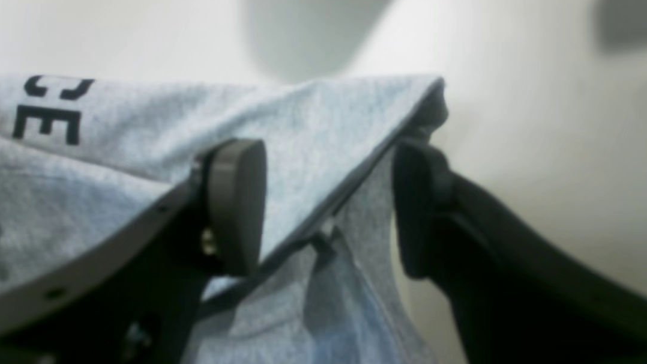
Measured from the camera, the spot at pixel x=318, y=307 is 170 millimeters away.
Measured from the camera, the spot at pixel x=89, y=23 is 185 millimeters away.
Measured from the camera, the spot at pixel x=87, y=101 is 163 millimeters away.
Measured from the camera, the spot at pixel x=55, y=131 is 162 millimeters away.
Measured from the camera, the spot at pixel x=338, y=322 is 166 millimeters away.
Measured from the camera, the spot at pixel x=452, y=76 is 191 millimeters away.
